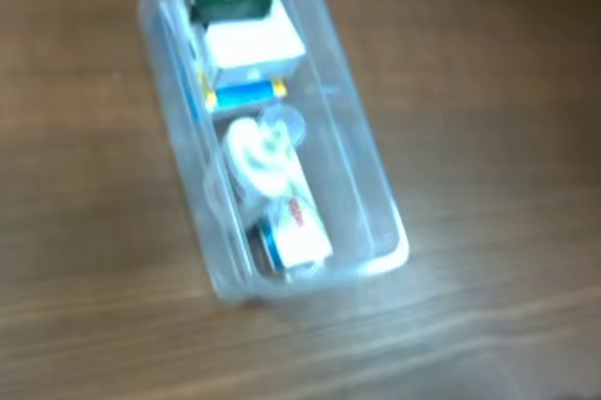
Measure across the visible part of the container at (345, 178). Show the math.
True span ≈ 15.8 cm
Edge pixels: (173, 143), (355, 92)
Span in the image = √((355 − 173)² + (143 − 92)²) = 189 px
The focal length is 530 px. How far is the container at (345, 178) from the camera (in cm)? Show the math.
Distance = focal length × true span ÷ span in the image = 530 × 15.8 ÷ 189 = 44.3 cm
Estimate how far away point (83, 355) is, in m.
0.39
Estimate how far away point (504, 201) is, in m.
0.56
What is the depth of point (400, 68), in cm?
56.5
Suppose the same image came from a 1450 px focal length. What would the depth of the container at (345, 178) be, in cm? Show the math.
Distance = focal length × true span ÷ span in the image = 1450 × 15.8 ÷ 189 = 121.2 cm
